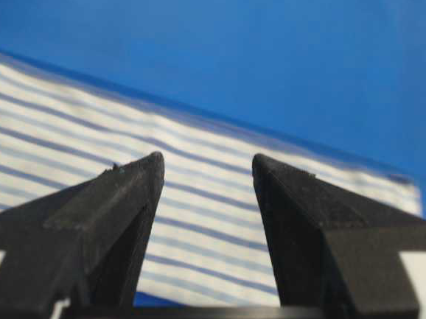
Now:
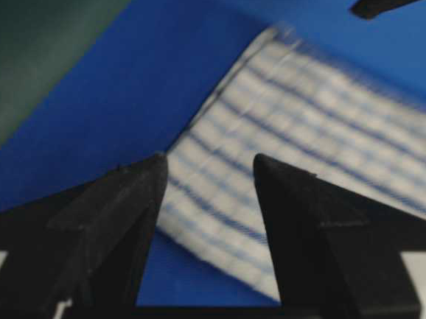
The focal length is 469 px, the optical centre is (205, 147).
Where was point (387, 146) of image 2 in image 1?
[50, 115]
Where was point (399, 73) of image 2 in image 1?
[63, 65]
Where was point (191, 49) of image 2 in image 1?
out of view
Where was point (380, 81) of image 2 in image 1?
[48, 72]
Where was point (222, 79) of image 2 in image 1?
out of view
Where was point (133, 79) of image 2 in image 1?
out of view
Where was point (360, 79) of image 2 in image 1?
[33, 73]
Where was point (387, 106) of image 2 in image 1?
[52, 88]
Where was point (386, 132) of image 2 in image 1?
[50, 105]
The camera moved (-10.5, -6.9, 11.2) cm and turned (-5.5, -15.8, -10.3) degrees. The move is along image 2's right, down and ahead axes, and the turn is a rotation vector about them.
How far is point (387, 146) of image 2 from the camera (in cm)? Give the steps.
In image 1: (50, 115)
Lens distortion: small
Corrected for the turn = (50, 115) rotated by (5.5, 15.8, 10.3) degrees = (195, 57)
Shift in x = 195 − 387 = -192 px
Pixels from centre = 195 − 205 = -10 px
Depth = (focal length × move right − pixels from centre × move ahead) / shift = (469 × (-10.5) − (-10) × 11.2) / (-192) = (-4924.5 − (-112)) / (-192) = -4812.5 / (-192) = 25.1 cm
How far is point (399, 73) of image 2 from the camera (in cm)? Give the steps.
In image 1: (63, 65)
Lens distortion: small
Corrected for the turn = (63, 65) rotated by (5.5, 15.8, 10.3) degrees = (215, 9)
Shift in x = 215 − 399 = -184 px
Pixels from centre = 215 − 205 = 10 px
Depth = (focal length × move right − pixels from centre × move ahead) / shift = (469 × (-10.5) − 10 × 11.2) / (-184) = (-4924.5 − 112) / (-184) = -5036.5 / (-184) = 27.4 cm
